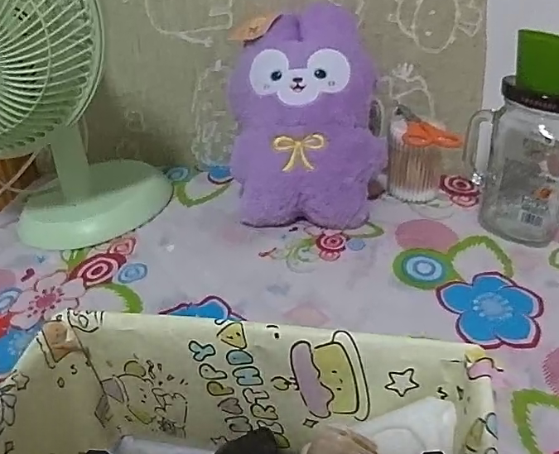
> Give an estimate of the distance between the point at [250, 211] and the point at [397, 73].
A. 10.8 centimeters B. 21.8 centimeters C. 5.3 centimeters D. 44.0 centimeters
B. 21.8 centimeters
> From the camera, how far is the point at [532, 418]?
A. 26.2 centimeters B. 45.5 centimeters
A. 26.2 centimeters
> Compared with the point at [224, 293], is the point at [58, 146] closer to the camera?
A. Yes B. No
B. No
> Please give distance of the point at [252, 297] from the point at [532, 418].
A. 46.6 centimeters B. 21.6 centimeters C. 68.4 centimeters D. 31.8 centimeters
B. 21.6 centimeters
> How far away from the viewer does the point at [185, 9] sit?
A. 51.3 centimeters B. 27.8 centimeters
A. 51.3 centimeters
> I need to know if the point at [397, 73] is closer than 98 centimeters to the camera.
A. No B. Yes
B. Yes
